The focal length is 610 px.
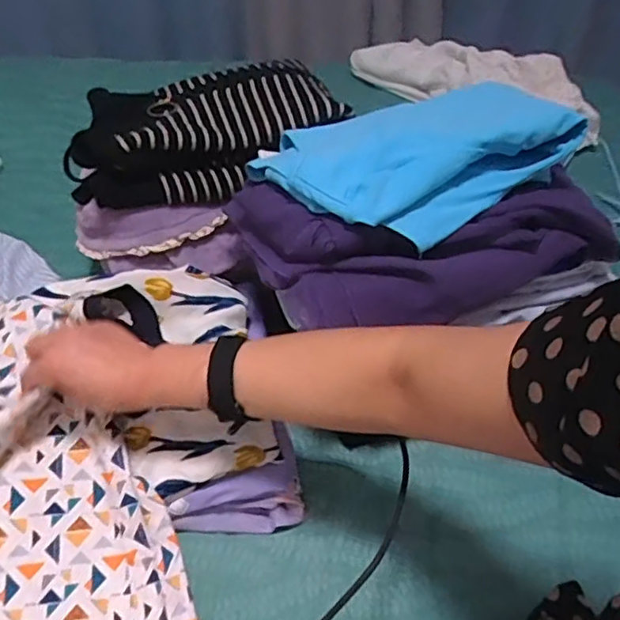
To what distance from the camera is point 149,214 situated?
25.42 inches

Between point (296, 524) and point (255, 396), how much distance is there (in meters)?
0.178

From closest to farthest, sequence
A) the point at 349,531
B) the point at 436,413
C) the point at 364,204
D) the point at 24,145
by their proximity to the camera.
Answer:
the point at 436,413 → the point at 364,204 → the point at 349,531 → the point at 24,145

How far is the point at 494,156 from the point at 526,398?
1.047ft

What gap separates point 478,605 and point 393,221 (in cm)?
34.6

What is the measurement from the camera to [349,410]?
43.4 cm

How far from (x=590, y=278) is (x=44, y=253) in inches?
27.56

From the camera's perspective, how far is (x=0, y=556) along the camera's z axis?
1.671 feet

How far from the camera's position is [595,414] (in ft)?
0.811

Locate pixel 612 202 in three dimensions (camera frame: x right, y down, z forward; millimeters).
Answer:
(470, -168, 952)

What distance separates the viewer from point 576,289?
620 millimetres

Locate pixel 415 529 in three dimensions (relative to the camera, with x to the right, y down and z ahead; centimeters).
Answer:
(10.0, 20.9, 58.3)

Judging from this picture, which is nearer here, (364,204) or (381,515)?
(364,204)

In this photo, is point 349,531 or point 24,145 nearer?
point 349,531

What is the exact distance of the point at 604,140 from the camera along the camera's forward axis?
1113 mm

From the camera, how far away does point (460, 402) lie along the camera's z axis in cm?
37.4

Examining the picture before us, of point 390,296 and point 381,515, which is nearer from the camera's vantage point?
point 390,296

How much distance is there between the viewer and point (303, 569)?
553mm

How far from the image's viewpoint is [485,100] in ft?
1.971

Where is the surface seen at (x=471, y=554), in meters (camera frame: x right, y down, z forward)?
(0.151, 0.228, 0.571)

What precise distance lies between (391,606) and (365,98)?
97.8 centimetres

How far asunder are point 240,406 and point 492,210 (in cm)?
28.1

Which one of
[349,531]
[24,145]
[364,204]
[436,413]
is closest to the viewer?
[436,413]
